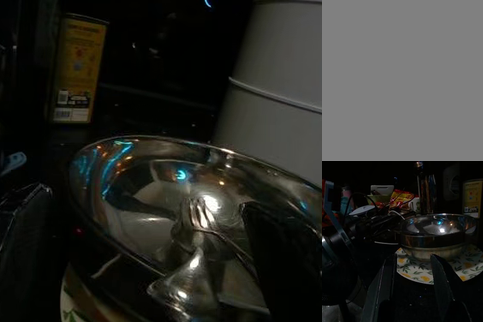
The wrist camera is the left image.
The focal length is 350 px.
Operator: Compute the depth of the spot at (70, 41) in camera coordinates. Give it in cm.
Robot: 43
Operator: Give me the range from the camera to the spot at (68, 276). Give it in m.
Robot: 0.13
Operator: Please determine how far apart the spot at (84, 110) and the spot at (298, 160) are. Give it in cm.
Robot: 28
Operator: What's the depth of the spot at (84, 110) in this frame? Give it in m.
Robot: 0.48
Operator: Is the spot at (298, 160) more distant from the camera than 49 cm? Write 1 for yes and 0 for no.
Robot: 0
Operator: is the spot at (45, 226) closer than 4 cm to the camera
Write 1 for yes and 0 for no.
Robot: 0
